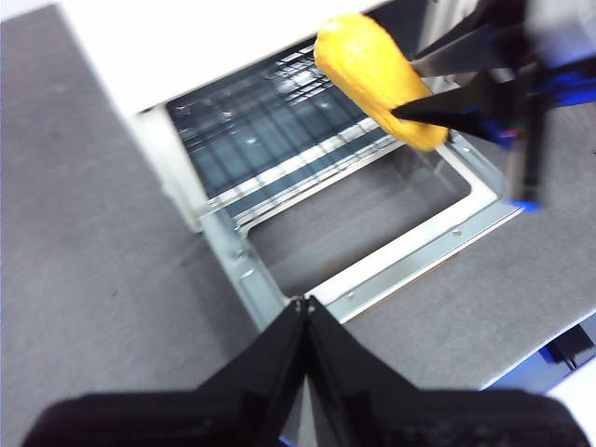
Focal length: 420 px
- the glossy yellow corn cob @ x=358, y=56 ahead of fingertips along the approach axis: 212 millimetres
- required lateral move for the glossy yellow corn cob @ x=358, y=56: right
